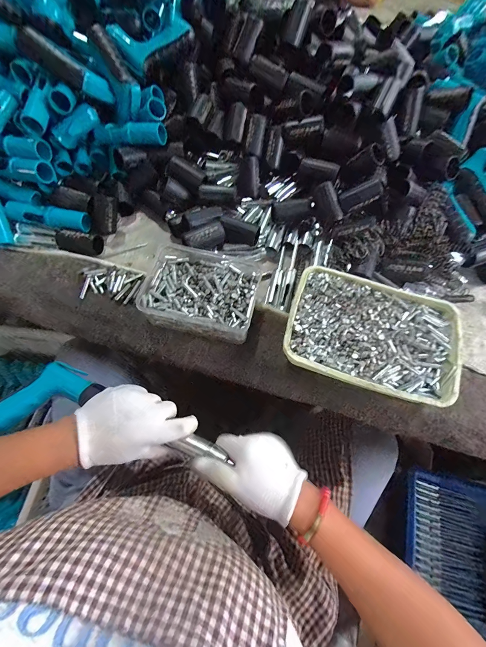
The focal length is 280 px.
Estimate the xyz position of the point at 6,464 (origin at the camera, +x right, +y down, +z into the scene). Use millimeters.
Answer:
(-251, 150, 301)

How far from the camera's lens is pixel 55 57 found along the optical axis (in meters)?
0.358

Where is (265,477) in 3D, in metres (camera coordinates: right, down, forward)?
(0.024, 0.163, 0.299)

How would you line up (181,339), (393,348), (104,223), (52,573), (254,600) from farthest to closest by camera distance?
(104,223), (181,339), (393,348), (254,600), (52,573)

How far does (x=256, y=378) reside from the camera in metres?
0.383

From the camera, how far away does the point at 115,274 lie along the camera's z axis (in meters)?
0.403

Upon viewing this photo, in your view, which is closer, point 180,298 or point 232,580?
point 232,580

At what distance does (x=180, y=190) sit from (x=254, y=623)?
50.7 cm

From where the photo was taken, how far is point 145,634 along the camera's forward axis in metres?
0.191

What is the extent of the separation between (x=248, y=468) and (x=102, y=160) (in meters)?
0.530

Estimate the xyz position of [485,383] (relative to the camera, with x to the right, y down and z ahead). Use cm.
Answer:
(31.2, 7.7, 36.4)

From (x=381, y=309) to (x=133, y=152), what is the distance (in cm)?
43.4

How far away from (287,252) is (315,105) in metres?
0.230

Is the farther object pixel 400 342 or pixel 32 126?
pixel 32 126

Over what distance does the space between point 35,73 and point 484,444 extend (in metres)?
0.758

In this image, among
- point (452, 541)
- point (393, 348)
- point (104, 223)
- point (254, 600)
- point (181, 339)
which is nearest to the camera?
point (254, 600)

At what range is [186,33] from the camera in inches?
16.49

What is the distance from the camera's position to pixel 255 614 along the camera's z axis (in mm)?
218

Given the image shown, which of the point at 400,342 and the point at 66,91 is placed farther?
the point at 66,91

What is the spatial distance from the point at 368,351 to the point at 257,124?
385 mm

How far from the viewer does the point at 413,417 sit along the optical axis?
35.3 centimetres

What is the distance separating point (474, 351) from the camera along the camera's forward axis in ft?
1.327

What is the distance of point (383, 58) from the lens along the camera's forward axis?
1.569 feet
